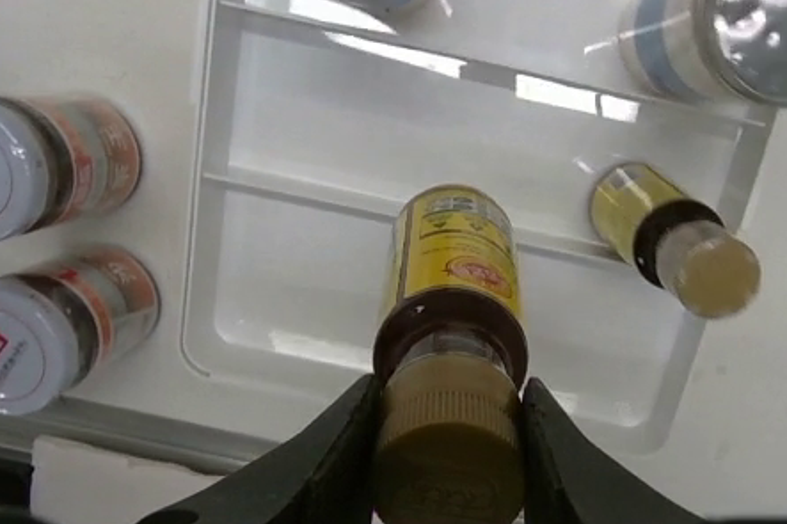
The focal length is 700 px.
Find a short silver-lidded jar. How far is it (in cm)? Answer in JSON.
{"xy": [779, 13], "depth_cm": 20.1}
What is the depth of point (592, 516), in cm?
7.7
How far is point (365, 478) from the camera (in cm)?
12.7
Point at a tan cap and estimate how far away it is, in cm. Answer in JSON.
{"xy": [448, 455], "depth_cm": 12.2}
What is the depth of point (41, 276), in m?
0.323
